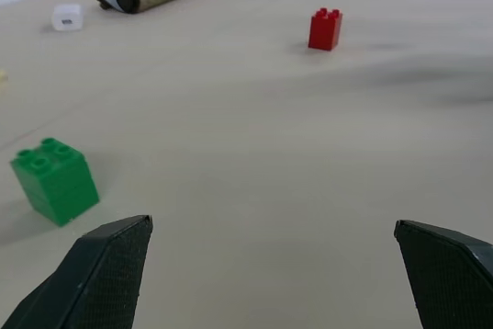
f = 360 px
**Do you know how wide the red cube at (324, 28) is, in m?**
0.034

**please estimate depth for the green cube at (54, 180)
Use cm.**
20.7

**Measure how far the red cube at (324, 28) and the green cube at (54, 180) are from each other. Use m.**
0.359

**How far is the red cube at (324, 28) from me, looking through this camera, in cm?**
42.9

